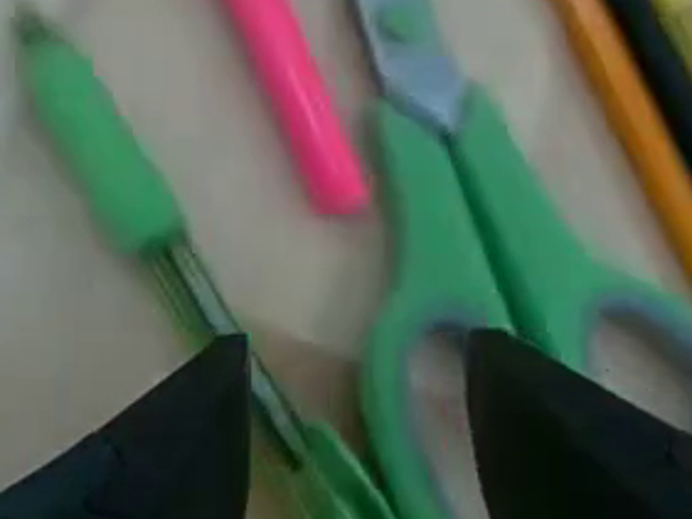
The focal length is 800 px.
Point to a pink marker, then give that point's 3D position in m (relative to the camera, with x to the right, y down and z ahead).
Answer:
(245, 6), at (-0.018, -0.044, 0.135)

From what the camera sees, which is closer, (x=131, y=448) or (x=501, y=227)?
(x=131, y=448)

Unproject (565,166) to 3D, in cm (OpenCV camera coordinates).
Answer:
(4.4, -1.9, 16.3)

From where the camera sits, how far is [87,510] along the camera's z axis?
0.197 ft

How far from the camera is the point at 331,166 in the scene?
13.7 cm

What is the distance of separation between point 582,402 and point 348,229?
0.066m

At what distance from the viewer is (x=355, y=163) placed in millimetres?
140

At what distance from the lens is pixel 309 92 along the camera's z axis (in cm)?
13.6

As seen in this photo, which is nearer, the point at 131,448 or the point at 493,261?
the point at 131,448

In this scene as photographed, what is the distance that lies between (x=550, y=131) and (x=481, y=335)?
2.81 inches

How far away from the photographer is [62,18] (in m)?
0.129

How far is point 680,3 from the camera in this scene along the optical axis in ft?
0.571

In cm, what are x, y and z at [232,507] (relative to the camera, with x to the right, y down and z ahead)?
(-1.2, 2.7, 8.6)

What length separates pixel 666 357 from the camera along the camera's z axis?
16.3 centimetres

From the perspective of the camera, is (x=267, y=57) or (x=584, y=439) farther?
(x=267, y=57)

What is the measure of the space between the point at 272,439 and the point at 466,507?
0.038 metres

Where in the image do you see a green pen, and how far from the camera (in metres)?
(99, 158), 0.119 metres

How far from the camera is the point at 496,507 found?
0.320ft

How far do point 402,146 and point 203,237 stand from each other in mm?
39
